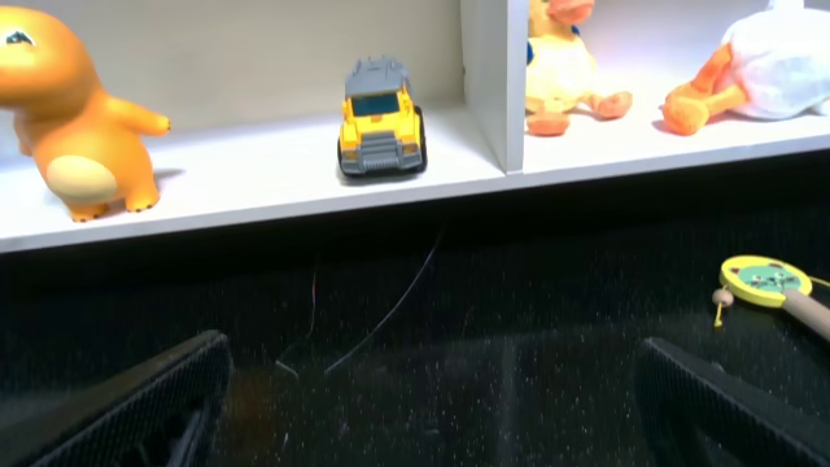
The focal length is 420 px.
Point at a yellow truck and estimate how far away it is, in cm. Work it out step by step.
Location: (381, 143)
Edges: (376, 60), (383, 172)
Span in the image = sqrt((383 - 376)^2 + (172 - 60)^2) = 112 px
True span ≈ 8.3 cm
Distance = focal length * true span / span in the image = 420 * 8.3 / 112 = 31.1 cm
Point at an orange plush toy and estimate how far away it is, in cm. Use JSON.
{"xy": [79, 127], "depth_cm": 27.8}
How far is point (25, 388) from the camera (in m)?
0.308
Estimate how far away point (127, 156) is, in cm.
29.9
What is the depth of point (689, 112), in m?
0.311
